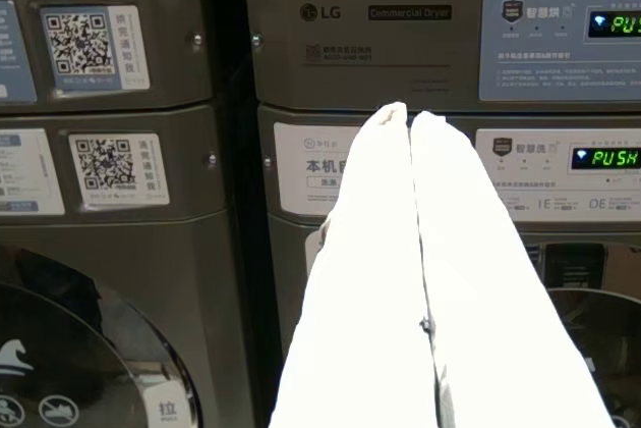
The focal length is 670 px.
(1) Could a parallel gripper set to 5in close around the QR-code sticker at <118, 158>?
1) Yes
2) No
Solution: 1) Yes
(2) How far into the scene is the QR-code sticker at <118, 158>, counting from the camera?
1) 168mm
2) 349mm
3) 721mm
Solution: 3) 721mm
